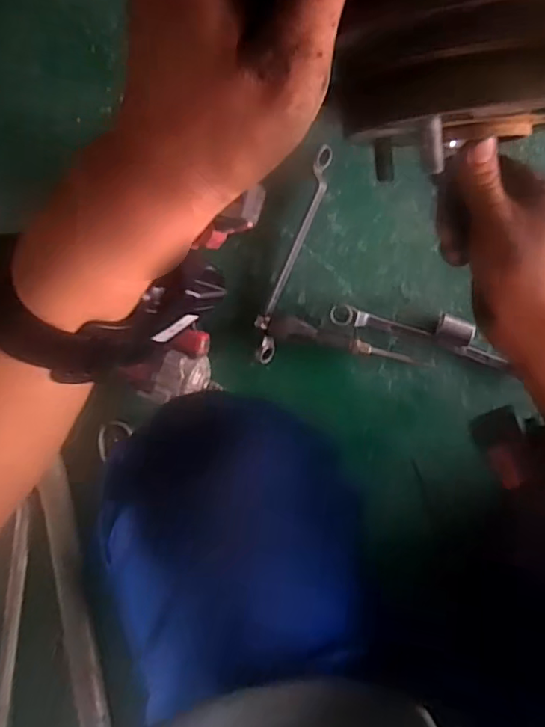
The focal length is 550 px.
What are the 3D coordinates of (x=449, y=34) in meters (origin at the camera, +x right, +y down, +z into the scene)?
(0.073, -0.135, 0.203)

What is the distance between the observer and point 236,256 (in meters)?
0.657

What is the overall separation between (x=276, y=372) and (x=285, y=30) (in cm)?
52.7

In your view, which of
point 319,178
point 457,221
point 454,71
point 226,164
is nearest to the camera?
point 226,164

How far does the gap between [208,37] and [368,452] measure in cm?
57.1

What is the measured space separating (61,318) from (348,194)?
1.529 ft

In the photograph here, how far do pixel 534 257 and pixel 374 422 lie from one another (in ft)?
1.327

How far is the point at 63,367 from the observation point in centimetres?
25.0

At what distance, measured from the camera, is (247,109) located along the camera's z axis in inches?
6.85

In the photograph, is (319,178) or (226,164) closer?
(226,164)

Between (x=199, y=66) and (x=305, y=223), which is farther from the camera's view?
(x=305, y=223)

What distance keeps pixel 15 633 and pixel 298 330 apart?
49.1cm

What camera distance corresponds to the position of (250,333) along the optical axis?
0.667 metres

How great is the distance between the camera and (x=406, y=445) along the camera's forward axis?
0.675m

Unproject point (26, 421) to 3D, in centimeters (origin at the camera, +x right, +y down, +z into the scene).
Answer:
(-10.6, 2.2, 26.2)

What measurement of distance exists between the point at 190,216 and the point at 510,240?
7.40 inches

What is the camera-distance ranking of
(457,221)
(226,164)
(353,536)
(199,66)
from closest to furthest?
(199,66) < (226,164) < (457,221) < (353,536)

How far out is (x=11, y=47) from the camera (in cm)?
67.0

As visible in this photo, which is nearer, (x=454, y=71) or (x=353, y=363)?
(x=454, y=71)

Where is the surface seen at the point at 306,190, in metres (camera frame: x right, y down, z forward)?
(0.039, -0.203, 0.620)

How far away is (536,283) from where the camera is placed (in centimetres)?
29.2

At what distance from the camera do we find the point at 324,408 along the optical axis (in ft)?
2.206

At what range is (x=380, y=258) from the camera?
2.081ft
